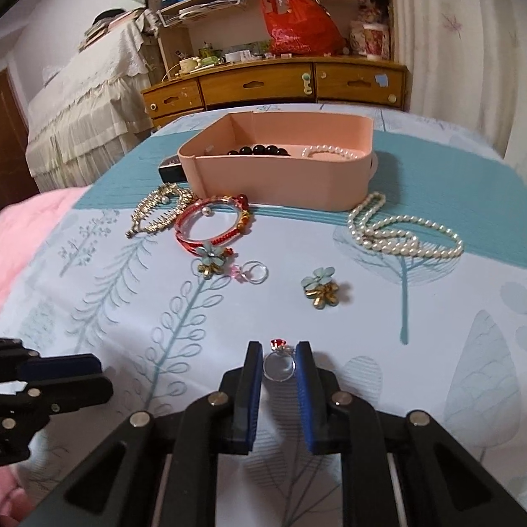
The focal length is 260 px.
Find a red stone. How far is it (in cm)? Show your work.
Location: (278, 362)
Opposite edges: (278, 382), (281, 338)
Span in pixels = √((281 - 278)² + (382 - 338)²) = 44 px
True span ≈ 2.3 cm
Depth = focal length · true span / span in pixels = 260 · 2.3 / 44 = 13.6 cm
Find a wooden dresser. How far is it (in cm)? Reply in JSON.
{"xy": [278, 86], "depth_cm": 78.6}
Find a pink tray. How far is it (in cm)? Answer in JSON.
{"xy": [278, 177], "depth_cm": 18.4}
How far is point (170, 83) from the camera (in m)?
0.822
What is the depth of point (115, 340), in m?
0.148
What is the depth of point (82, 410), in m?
0.117
